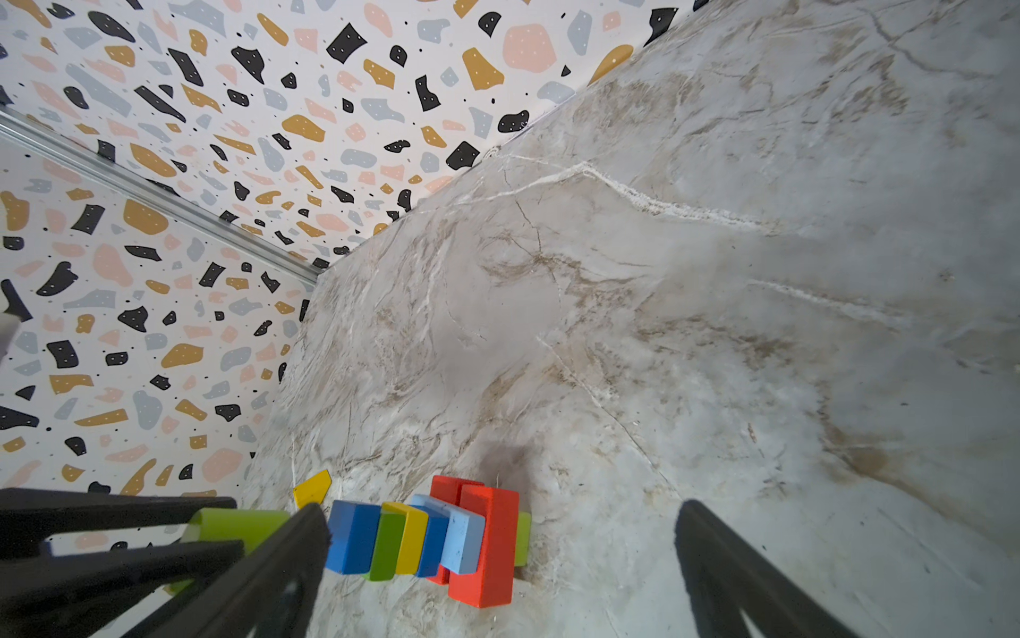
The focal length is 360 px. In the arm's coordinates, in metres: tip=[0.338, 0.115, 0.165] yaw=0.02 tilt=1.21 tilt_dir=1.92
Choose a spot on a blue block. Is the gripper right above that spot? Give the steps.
Blue block: at (354, 536)
Spot straight below the gripper: (686, 551)
Error right in the picture: about -0.125 m
Error up in the picture: about 0.007 m
Picture right, in the arm's axes = (cos(yaw), sin(yaw)) = (cos(0.02), sin(0.02)) = (1.000, 0.020)
Picture up, in the arm's axes = (-sin(yaw), cos(yaw)) = (-0.020, 1.000)
Move = error right * picture right + error up * picture up = -0.125 * (1.000, 0.020) + 0.007 * (-0.020, 1.000) = (-0.125, 0.005) m
Target = tip + move = (0.338, 0.115) + (-0.125, 0.005) = (0.213, 0.120) m
Length of the move = sqrt((-0.125)^2 + 0.005^2) = 0.125 m
Lined up (within 0.02 m)? 0.125 >= 0.02, so no
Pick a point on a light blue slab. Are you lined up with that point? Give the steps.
Light blue slab: at (464, 536)
Spot straight below the gripper: (686, 551)
Error right in the picture: about -0.105 m
Error up in the picture: about 0.010 m
Picture right, in the arm's axes = (cos(yaw), sin(yaw)) = (cos(0.02), sin(0.02)) = (1.000, 0.020)
Picture up, in the arm's axes = (-sin(yaw), cos(yaw)) = (-0.020, 1.000)
Move = error right * picture right + error up * picture up = -0.105 * (1.000, 0.020) + 0.010 * (-0.020, 1.000) = (-0.105, 0.008) m
Target = tip + move = (0.338, 0.115) + (-0.105, 0.008) = (0.233, 0.123) m
Length of the move = sqrt((-0.105)^2 + 0.008^2) = 0.105 m
Lined up (within 0.02 m)? 0.105 >= 0.02, so no
